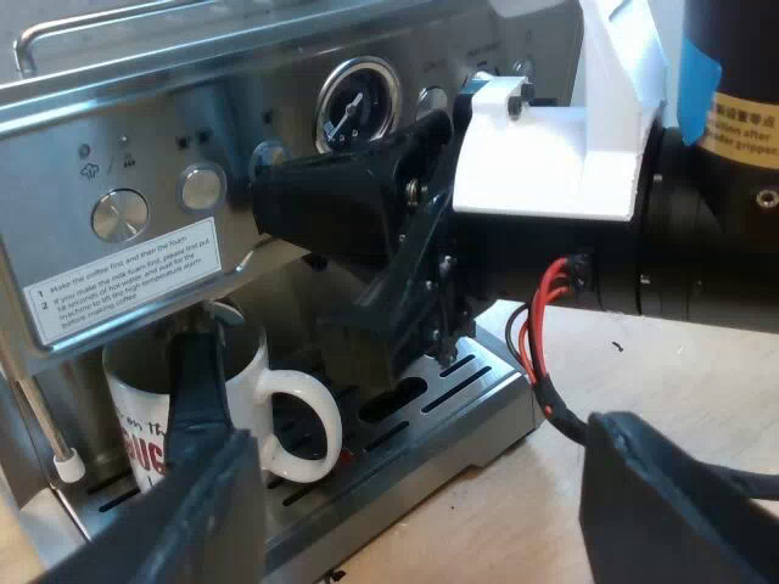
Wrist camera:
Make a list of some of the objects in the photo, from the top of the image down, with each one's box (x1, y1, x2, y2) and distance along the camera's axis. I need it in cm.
1. silver espresso machine: [0, 0, 582, 583]; 23.5 cm
2. white mug: [102, 325, 342, 492]; 36.4 cm

